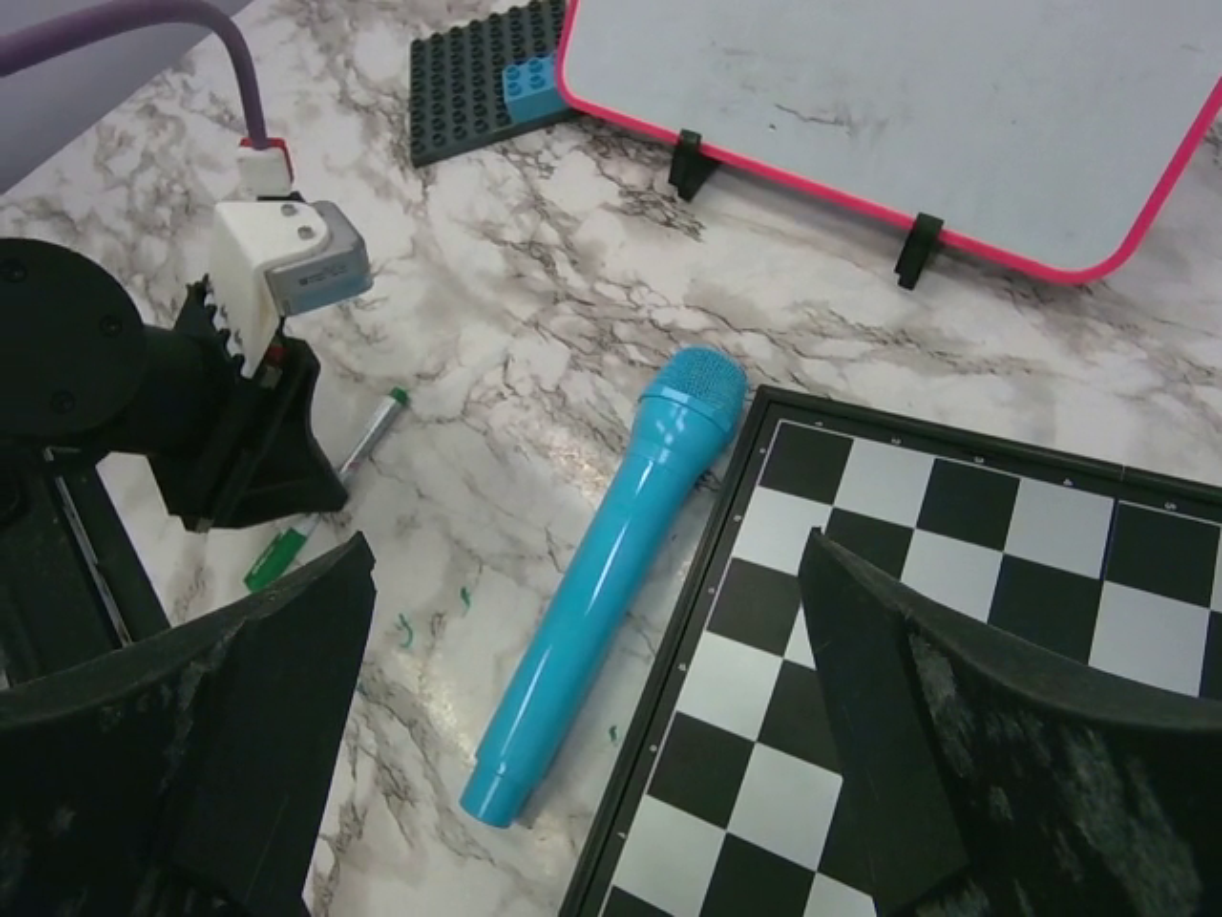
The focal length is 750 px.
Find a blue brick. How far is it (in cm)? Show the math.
Location: (527, 85)
Edge pixels: (525, 61), (538, 117)
Apparent size = √((538 − 525)² + (117 − 61)²) = 57 px
Actual size ≈ 3.9 cm
Distance from the camera = focal length × actual size ÷ apparent size = 750 × 3.9 ÷ 57 = 51.3 cm
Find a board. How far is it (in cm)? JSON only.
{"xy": [722, 820], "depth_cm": 29.4}
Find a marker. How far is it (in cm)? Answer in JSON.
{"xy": [287, 545], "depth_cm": 42.2}
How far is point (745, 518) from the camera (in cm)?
34.3
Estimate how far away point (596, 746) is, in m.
0.34
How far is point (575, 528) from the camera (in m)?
0.39
